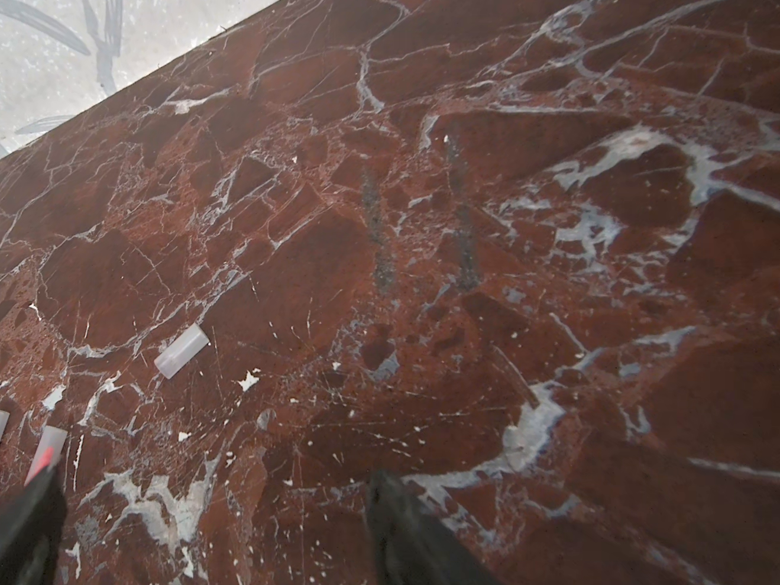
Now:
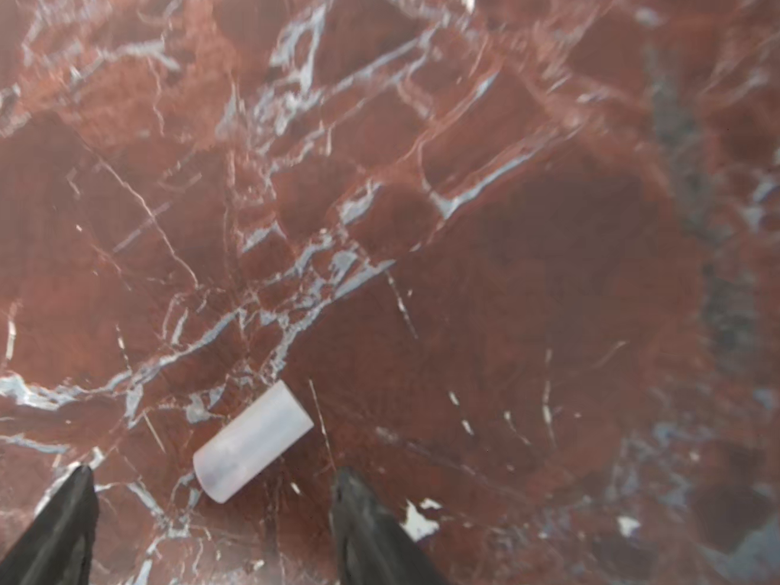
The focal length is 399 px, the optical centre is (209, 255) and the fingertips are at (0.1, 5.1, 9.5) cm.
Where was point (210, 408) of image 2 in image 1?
[169, 345]
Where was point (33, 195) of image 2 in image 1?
[104, 266]
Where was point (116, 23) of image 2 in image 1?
[148, 188]
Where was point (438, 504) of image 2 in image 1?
[259, 370]
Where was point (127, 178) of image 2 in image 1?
[145, 253]
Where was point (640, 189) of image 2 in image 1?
[354, 225]
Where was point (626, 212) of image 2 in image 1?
[347, 236]
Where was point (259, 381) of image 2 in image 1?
[190, 329]
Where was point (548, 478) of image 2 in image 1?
[305, 351]
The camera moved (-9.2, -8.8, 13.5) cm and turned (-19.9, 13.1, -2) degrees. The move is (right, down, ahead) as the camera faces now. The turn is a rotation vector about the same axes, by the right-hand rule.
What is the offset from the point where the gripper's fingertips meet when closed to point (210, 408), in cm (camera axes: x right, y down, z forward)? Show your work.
Same point in image 1: (169, 345)
Lens distortion: small
Corrected for the turn = (169, 345) rotated by (19.9, -13.1, 2) degrees = (73, 202)
Parallax in y = 202 - 408 = -206 px
Pixels from centre = 202 - 255 = -53 px
Depth = (focal length * move down - pixels from centre * move ahead) / parallax = (399 * (-8.8) - (-53) * 13.5) / (-206) = (-3511.2 - (-715.5)) / (-206) = -2795.7 / (-206) = 13.6 cm
Right of the camera ~ 0.0 cm
Down from the camera ~ 4.8 cm
From the fingertips = (right, down, depth) - fingertips = (0.0, 4.8, 13.6) - (0.1, 5.1, 9.5) = (-0.1, -0.3, 4.1) cm
Is that point where the fingertips would close? no
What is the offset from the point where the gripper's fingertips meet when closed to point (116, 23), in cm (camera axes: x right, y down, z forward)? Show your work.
Same point in image 1: (148, 188)
Lens distortion: small
Corrected for the turn = (148, 188) rotated by (19.9, -13.1, 2) degrees = (38, 14)
Parallax in x = 38 - 116 = -78 px
Pixels from centre = 38 - 209 = -171 px
Depth = (focal length * move right - pixels from centre * move ahead) / parallax = (399 * (-9.2) - (-171) * 13.5) / (-78) = (-3670.8 - (-2308.5)) / (-78) = -1362.3 / (-78) = 17.5 cm
Right of the camera ~ -4.1 cm
Down from the camera ~ -9.5 cm
From the fingertips = (right, down, depth) - fingertips = (-4.1, -9.5, 17.5) - (0.1, 5.1, 9.5) = (-4.2, -14.6, 8.0) cm
Is that point where the fingertips would close? no
